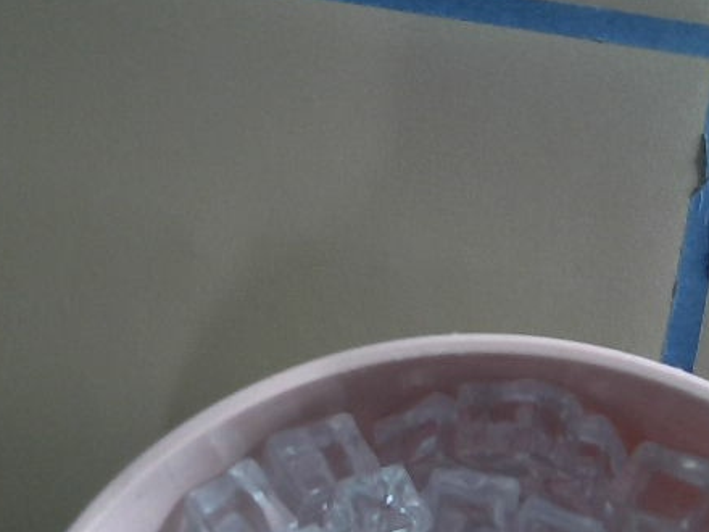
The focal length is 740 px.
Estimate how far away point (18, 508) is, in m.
0.244
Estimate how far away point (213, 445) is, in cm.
16.0
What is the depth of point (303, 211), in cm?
23.9
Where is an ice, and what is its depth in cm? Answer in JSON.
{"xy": [474, 503], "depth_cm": 18.3}
